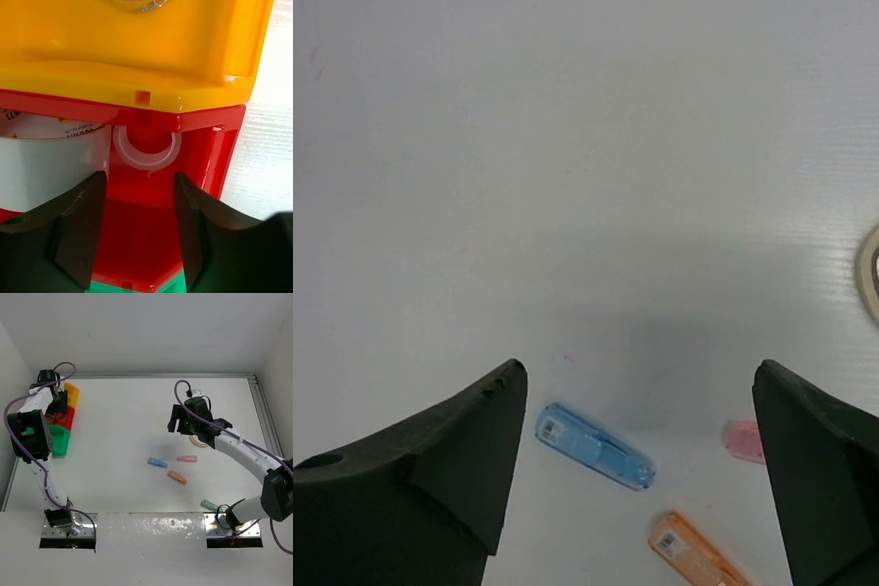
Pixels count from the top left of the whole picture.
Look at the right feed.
Q: gap between jaw tips and the blue capsule near (x=595, y=446) in inches?
A: 6.8 in
